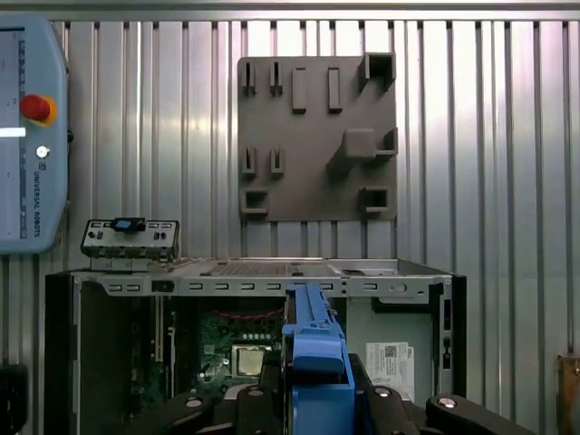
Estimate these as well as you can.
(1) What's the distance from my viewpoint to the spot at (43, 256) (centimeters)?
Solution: 47.2 cm
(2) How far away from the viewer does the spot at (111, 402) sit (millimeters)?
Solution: 386 mm
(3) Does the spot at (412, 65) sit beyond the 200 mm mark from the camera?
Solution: yes
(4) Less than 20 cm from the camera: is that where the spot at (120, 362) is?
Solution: no
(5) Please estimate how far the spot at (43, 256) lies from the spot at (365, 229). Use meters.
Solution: 0.430 m
